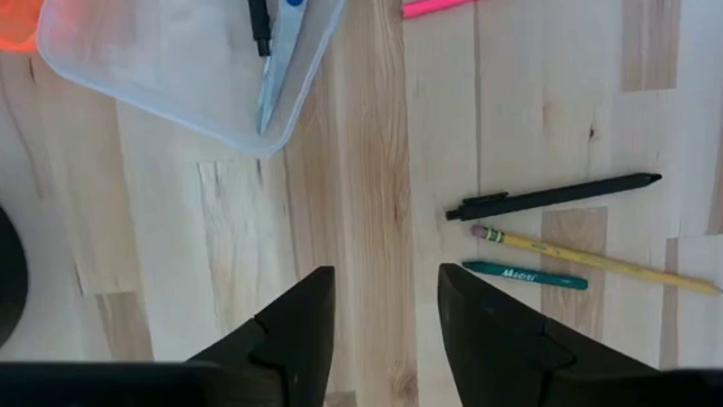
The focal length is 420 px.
Who is nearer to the camera, the spot at (119, 96) or the spot at (501, 80)?
The spot at (119, 96).
What's the range from the camera to the spot at (345, 187)?
26.7 centimetres.
Give the depth of the spot at (382, 35) relative to the camera.
25.6 centimetres.
How far away from the viewer does the spot at (26, 162) sit?
24.7 centimetres.
camera to the spot at (541, 182) distance pls
27.8 centimetres.
The spot at (267, 59) — depth?
24.6 centimetres.
How far apart are the spot at (345, 187) and the spot at (119, 96) in real space, point to point?
13.6 centimetres.
